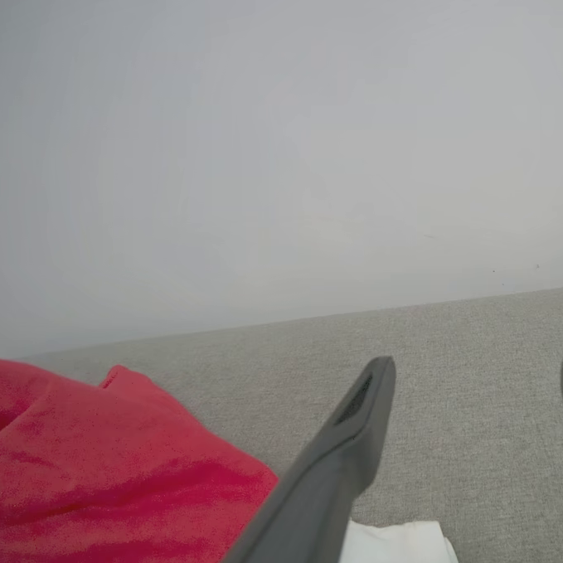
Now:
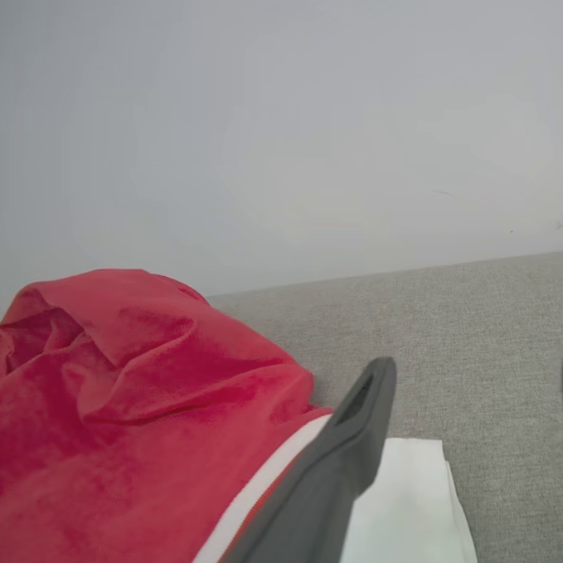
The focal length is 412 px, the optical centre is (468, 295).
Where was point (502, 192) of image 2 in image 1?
[484, 237]
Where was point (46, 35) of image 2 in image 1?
[74, 93]
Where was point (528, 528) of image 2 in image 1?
[498, 528]
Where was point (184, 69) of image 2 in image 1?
[200, 126]
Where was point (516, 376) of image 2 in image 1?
[492, 403]
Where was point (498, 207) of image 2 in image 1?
[481, 250]
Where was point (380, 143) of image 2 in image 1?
[375, 192]
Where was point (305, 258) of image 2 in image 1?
[302, 294]
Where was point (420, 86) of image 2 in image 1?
[412, 145]
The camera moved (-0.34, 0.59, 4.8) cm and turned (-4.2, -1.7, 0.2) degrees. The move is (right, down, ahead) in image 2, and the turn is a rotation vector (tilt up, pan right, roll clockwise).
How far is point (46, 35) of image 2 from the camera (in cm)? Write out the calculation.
In image 1: (74, 93)
Lens distortion: too large to triangulate
Estimated depth ≈ 39.5 cm
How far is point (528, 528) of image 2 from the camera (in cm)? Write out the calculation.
In image 1: (498, 528)
Lens distortion: small
Corrected for the turn = (498, 528) rotated by (4.2, 1.7, -0.2) degrees = (510, 490)
Disparity in y = 490 - 528 = -38 px
Pixels from centre = 490 - 295 = 195 px
Depth = (focal length · move down - pixels from centre · move ahead) / disparity = (412 · 0.59 - 195 · 4.8) / (-38) = (243.08 - 936) / (-38) = -692.92 / (-38) = 18.2 cm
